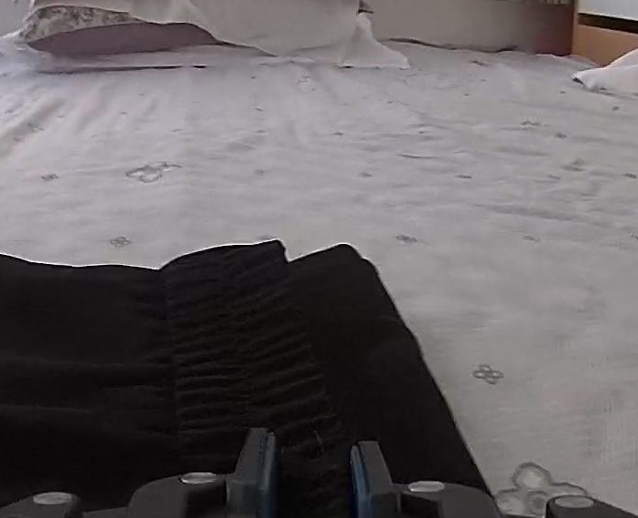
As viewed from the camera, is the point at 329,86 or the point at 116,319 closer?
the point at 116,319

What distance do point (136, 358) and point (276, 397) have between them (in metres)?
0.050

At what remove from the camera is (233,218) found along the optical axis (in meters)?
0.425

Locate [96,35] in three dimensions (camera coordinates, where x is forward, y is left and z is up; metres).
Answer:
(1.152, 0.405, 0.412)

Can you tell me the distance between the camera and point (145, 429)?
16.8cm

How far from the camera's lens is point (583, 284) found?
346mm

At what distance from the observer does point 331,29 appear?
1.241 meters

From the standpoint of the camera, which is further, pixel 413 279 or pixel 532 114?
pixel 532 114

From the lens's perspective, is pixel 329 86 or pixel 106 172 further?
pixel 329 86

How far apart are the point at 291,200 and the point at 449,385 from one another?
23.8cm

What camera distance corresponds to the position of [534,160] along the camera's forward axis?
0.596 m

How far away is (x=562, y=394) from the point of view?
0.247 m

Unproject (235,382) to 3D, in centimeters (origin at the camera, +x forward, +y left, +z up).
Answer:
(18.4, 2.3, -3.4)

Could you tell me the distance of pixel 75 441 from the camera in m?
0.161

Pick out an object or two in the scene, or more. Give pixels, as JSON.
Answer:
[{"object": "gathered elastic waistband", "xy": [251, 345]}]

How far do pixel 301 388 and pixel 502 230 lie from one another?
277 mm

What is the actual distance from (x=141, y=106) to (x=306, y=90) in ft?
0.756

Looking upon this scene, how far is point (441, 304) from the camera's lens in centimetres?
32.1
